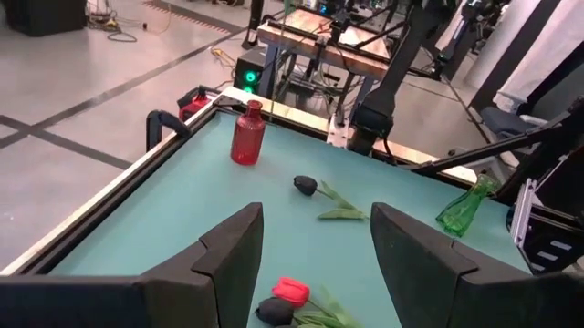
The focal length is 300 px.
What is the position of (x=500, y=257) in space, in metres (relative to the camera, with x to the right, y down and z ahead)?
(0.405, 0.178, 0.573)

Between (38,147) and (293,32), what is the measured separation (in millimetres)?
1620

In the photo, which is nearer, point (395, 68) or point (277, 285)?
point (277, 285)

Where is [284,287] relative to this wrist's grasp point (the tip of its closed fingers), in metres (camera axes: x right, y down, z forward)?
(-0.023, 0.141, 0.280)

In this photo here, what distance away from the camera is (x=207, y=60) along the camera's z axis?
11.214ft

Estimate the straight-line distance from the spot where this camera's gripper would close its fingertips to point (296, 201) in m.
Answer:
0.446

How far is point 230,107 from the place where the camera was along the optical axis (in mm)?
744

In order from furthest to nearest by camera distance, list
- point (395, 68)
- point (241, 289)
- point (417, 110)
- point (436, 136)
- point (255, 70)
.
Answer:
point (417, 110) > point (436, 136) > point (255, 70) > point (395, 68) > point (241, 289)

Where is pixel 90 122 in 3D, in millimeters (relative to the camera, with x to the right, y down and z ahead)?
(-1383, -300, 1995)

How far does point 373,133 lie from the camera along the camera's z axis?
68.5cm

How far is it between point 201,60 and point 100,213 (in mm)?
3318

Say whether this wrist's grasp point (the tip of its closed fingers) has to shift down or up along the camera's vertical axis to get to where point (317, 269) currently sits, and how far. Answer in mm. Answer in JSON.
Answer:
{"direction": "down", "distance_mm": 136}

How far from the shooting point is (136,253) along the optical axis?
0.392 meters

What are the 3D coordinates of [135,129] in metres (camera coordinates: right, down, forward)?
(-1.107, -0.257, 2.057)

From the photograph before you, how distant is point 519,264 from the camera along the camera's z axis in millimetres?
570

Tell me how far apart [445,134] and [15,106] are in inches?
148.69

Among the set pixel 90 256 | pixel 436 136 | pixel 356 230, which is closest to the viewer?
pixel 90 256

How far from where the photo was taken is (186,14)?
469.0 cm

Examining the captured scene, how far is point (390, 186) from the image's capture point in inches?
25.99

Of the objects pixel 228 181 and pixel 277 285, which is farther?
pixel 228 181

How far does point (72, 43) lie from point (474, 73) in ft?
17.691

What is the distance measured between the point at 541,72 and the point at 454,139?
969 mm

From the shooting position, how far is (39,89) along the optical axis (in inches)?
84.62

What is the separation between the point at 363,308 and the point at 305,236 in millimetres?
139

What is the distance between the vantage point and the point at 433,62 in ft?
5.572

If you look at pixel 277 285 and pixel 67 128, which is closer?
pixel 277 285

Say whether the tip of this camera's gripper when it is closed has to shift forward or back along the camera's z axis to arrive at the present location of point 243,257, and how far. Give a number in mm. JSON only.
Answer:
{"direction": "back", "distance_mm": 34}
